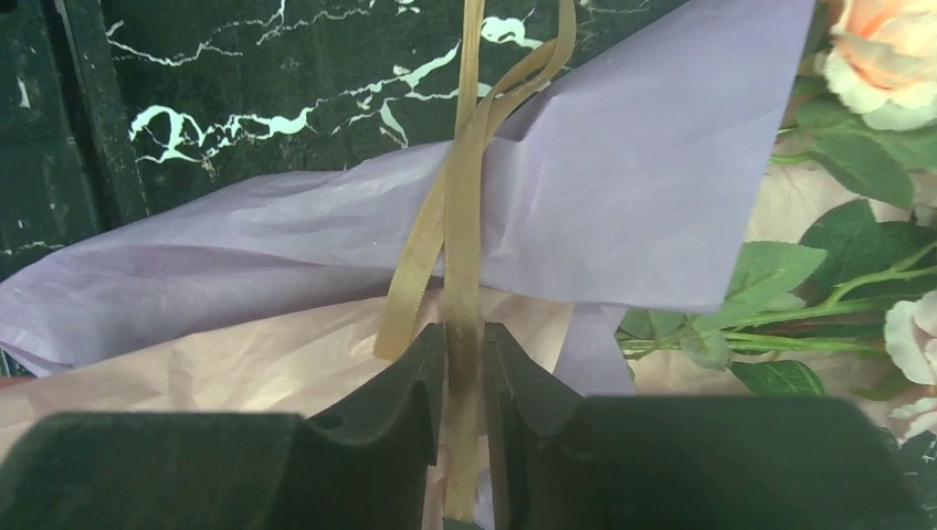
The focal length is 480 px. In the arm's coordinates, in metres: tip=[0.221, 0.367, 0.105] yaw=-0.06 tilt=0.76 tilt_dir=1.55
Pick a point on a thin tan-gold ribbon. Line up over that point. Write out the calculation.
Thin tan-gold ribbon: at (446, 225)
Where the gripper would land: (463, 331)
Offset right in the image ≈ -0.005 m
Offset up in the image ≈ 0.033 m
Image right, in the arm's axes = (cos(yaw), sin(yaw)) = (cos(-0.06), sin(-0.06)) = (0.998, -0.060)
Image up, in the arm's axes = (-sin(yaw), cos(yaw)) = (0.060, 0.998)
Move = offset right × image right + offset up × image up = -0.005 × (0.998, -0.060) + 0.033 × (0.060, 0.998) = (-0.003, 0.033) m
Target = tip + move = (0.221, 0.367) + (-0.003, 0.033) = (0.218, 0.400) m
Length of the move = √((-0.003)² + 0.033²) = 0.033 m
Lined up to begin with (within 0.02 m)? 0.033 ≥ 0.02, so no
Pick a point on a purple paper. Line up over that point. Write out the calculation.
Purple paper: at (625, 159)
Where the gripper would land: (463, 331)
Offset right in the image ≈ 0.047 m
Offset up in the image ≈ 0.051 m
Image right, in the arm's axes = (cos(yaw), sin(yaw)) = (cos(-0.06), sin(-0.06)) = (0.998, -0.060)
Image up, in the arm's axes = (-sin(yaw), cos(yaw)) = (0.060, 0.998)
Move = offset right × image right + offset up × image up = 0.047 × (0.998, -0.060) + 0.051 × (0.060, 0.998) = (0.050, 0.048) m
Target = tip + move = (0.221, 0.367) + (0.050, 0.048) = (0.271, 0.415) m
Length of the move = √(0.050² + 0.048²) = 0.069 m
Lined up to begin with (within 0.02 m)? 0.069 ≥ 0.02, so no
